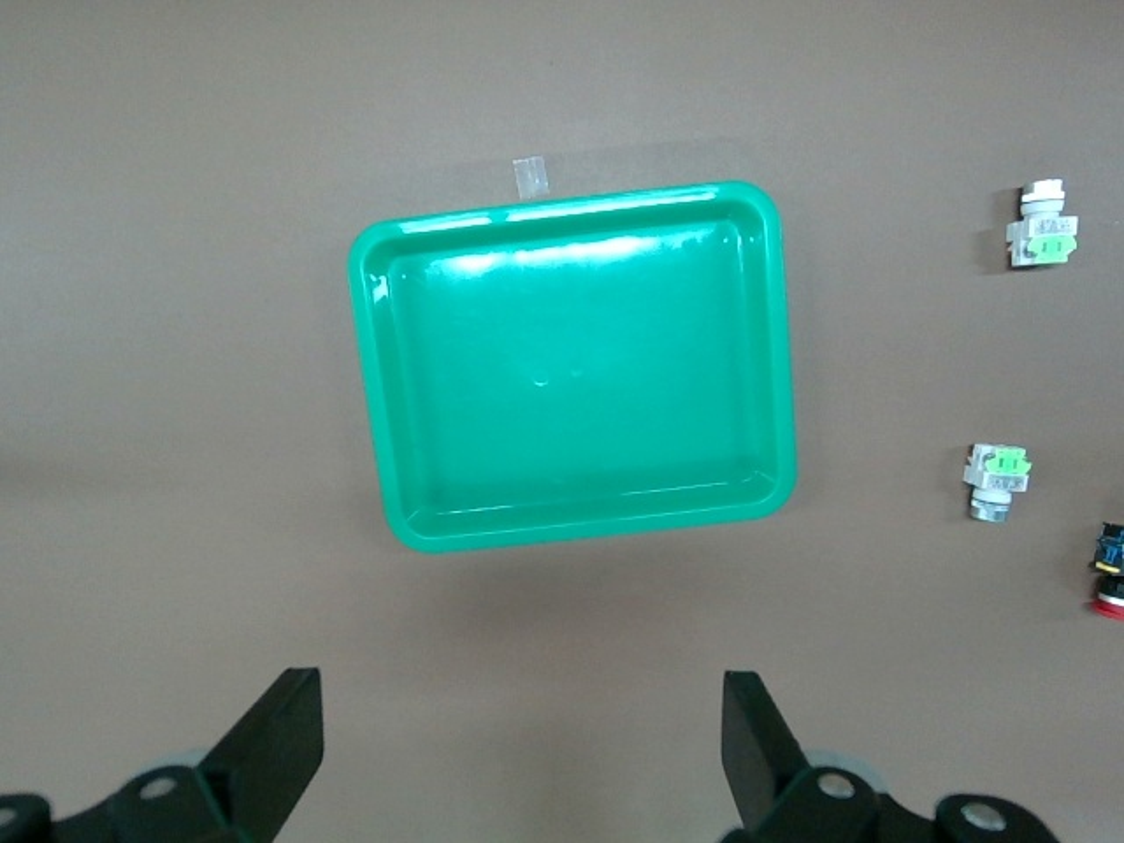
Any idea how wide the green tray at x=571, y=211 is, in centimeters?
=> roughly 32.9 cm
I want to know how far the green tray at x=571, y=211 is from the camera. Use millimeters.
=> roughly 519 mm
